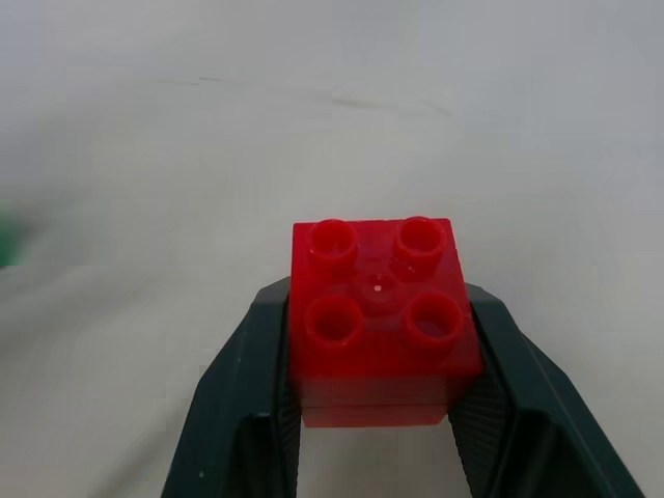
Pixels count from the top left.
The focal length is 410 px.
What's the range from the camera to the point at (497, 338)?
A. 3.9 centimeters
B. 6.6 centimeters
B
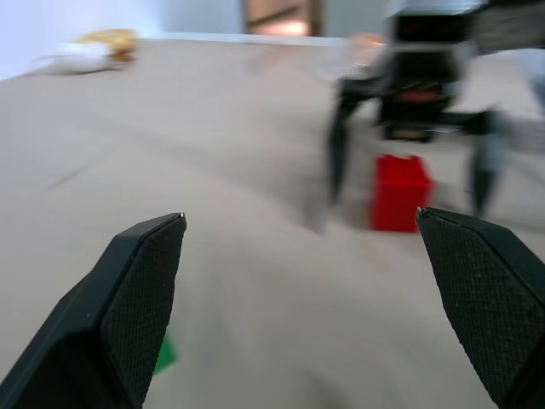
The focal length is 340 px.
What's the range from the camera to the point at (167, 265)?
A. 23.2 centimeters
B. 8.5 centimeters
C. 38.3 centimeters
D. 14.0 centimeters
B
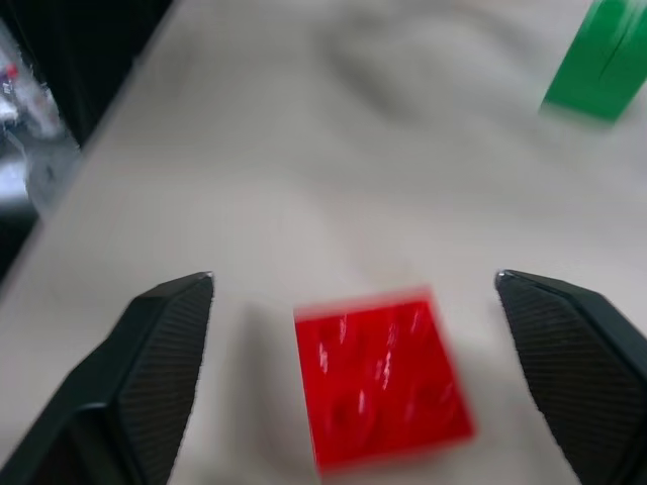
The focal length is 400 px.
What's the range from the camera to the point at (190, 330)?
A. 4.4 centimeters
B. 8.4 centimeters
B
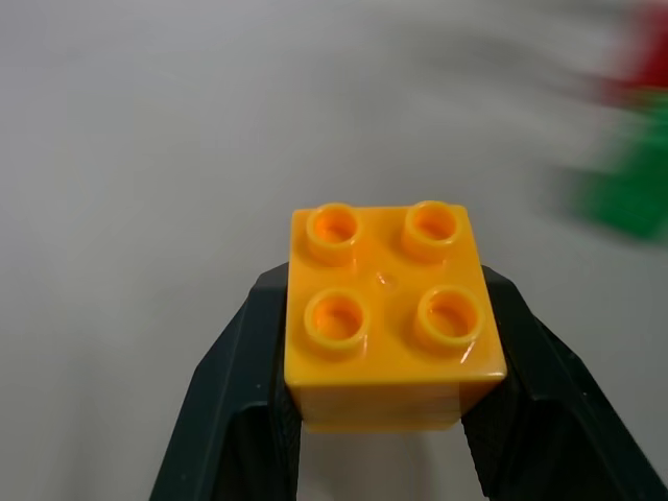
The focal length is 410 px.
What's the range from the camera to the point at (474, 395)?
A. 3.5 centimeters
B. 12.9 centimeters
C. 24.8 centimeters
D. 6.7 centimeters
D
